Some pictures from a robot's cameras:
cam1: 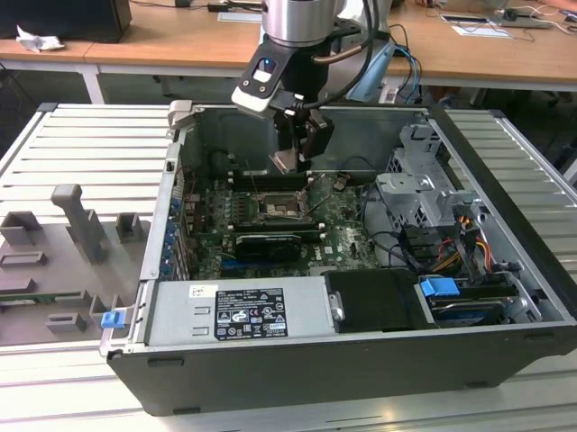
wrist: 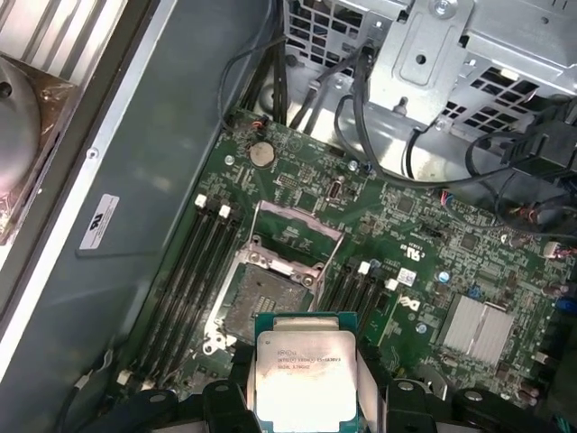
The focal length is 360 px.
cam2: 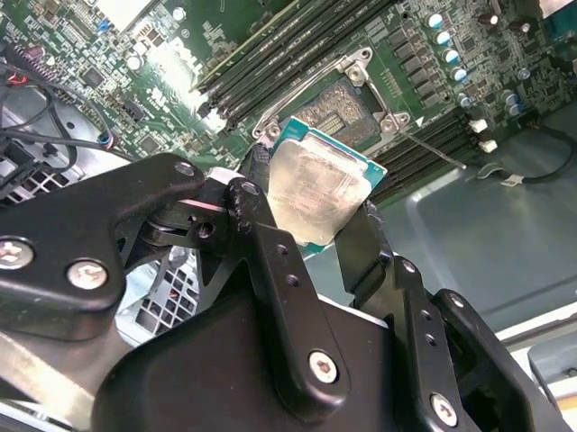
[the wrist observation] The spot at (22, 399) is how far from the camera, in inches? around 7.2 inches
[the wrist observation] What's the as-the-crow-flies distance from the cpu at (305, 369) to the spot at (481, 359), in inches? around 7.4 inches
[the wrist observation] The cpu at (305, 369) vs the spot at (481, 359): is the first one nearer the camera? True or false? true
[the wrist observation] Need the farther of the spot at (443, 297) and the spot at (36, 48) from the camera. the spot at (36, 48)
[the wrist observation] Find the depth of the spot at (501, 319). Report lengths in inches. around 10.7 inches
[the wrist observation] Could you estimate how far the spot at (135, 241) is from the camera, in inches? around 9.1 inches
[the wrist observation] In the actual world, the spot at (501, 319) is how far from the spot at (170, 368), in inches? around 10.3 inches
